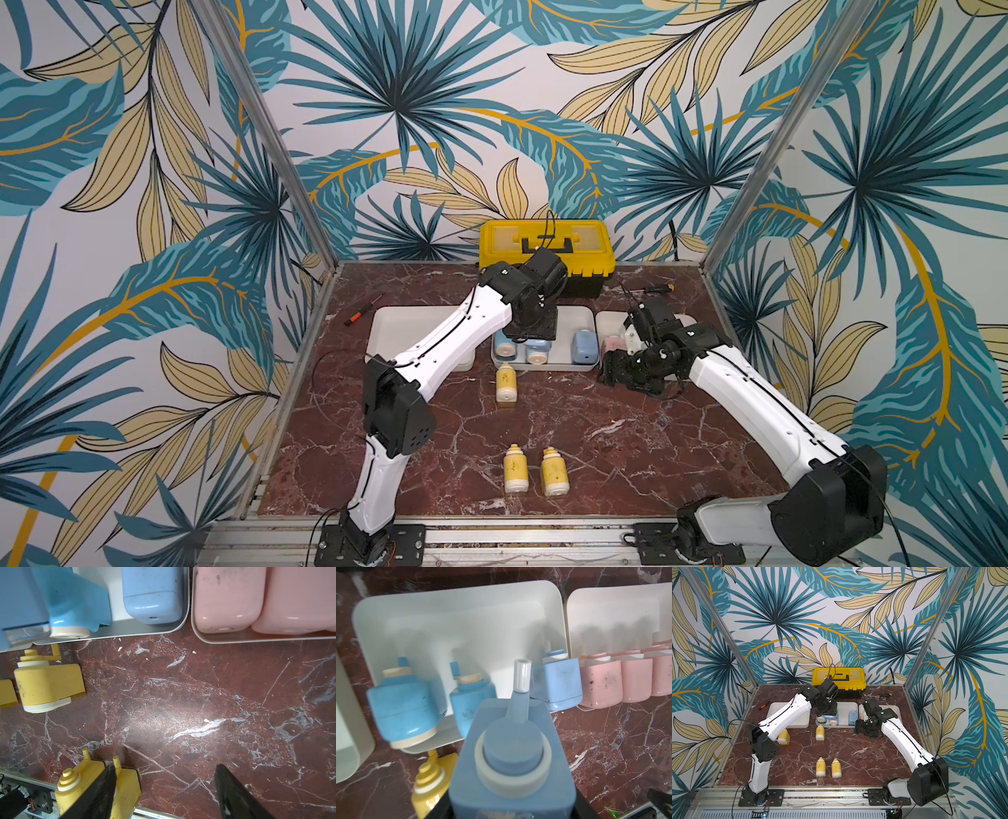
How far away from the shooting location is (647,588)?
0.791 ft

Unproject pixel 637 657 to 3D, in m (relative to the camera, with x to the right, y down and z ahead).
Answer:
(0.205, -0.051, 0.206)

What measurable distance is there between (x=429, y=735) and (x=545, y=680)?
153 millimetres

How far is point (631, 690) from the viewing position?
0.208 m

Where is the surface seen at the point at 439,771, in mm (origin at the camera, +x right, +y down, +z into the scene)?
(-82, 95, 188)

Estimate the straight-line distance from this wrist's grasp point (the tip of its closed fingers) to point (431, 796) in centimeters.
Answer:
12.9

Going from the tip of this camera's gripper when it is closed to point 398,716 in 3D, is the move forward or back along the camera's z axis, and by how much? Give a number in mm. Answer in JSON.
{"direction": "forward", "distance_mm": 52}

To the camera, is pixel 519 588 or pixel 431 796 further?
pixel 519 588

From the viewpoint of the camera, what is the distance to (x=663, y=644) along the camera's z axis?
0.871ft

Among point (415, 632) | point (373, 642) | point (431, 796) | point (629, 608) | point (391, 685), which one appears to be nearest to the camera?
point (391, 685)

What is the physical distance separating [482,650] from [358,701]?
0.194m

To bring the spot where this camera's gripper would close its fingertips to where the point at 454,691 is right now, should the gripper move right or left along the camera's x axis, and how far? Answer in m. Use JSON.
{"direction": "left", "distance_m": 0.061}

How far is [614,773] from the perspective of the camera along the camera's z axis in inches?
12.82

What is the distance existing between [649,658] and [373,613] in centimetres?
39.6

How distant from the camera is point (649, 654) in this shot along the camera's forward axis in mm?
228

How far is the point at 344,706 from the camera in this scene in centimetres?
18.6

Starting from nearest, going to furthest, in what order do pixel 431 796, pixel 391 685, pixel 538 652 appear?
pixel 391 685 < pixel 431 796 < pixel 538 652

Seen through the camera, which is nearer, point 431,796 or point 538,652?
point 431,796

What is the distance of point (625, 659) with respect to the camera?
209 mm

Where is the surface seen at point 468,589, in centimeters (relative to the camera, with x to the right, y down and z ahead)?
(-4.6, -12.6, 18.6)

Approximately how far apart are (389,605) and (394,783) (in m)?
0.250

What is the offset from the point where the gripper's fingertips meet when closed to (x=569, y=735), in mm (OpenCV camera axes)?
(134, 33, 195)

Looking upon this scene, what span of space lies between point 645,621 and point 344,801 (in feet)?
2.061

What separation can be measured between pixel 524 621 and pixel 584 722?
228 millimetres

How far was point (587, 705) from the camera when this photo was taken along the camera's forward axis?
0.220 metres

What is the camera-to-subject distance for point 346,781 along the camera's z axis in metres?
0.226

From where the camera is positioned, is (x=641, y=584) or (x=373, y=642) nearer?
(x=373, y=642)
